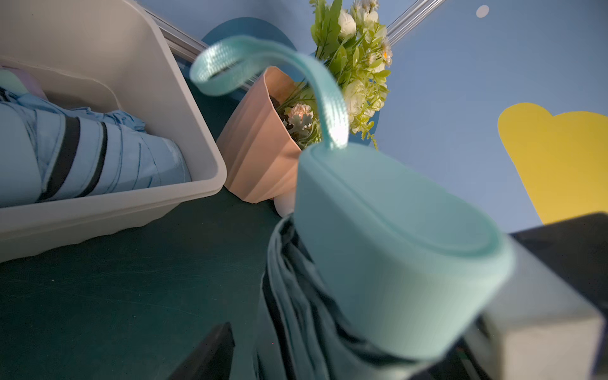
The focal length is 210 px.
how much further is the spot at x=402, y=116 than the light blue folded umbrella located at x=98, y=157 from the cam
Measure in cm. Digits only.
50.1

